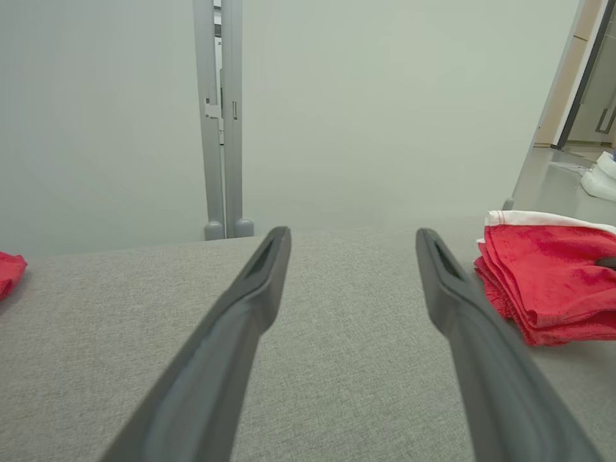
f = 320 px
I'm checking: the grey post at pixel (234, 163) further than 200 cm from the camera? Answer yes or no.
no
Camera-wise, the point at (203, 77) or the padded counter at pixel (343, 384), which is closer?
the padded counter at pixel (343, 384)
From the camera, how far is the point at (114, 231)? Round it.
67 cm
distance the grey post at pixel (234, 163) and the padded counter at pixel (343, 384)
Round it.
56 cm
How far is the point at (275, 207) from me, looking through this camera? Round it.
77 cm
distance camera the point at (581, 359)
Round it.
26 cm
